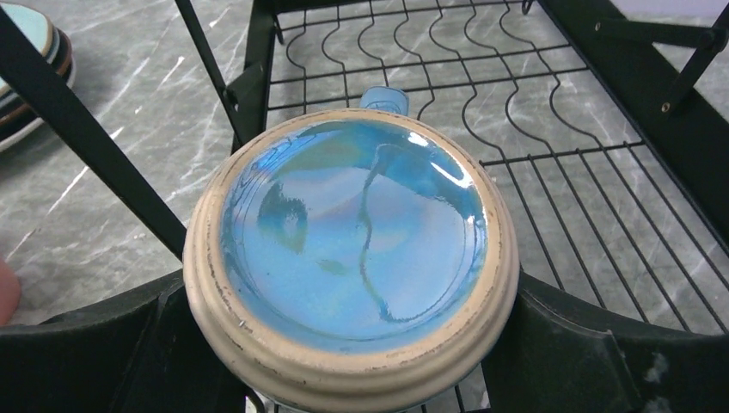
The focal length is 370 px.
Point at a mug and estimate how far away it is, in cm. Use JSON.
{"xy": [350, 267], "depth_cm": 8.6}
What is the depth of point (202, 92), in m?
0.367
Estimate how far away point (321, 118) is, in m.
0.102
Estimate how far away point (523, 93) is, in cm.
31.7
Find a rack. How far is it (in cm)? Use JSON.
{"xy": [596, 187], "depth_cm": 26.9}
